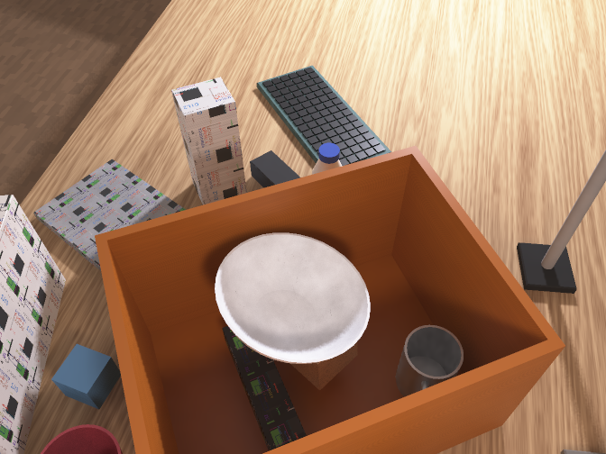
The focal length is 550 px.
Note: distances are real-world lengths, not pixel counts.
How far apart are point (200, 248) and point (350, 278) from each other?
0.187 meters

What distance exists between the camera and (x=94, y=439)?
1.979ft

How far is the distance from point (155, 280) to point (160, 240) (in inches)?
2.94

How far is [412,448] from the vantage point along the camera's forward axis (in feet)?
1.975

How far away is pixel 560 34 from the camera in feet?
4.095

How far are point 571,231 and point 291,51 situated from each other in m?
0.718

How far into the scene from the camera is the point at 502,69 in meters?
1.165

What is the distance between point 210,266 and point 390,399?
0.951ft

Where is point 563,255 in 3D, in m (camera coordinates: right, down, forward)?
(0.400, 0.044, 0.841)

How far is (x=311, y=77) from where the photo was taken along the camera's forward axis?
112.3 cm

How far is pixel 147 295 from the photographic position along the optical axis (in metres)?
0.707

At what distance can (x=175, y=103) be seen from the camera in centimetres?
81.3

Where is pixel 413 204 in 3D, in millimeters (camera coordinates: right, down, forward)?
(147, -30, 728)

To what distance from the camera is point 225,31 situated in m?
1.261

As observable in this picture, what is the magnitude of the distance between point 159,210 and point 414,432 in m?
0.545

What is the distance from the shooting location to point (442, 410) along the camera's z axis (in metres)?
0.530

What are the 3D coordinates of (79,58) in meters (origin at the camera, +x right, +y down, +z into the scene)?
(-0.934, -0.708, 2.322)
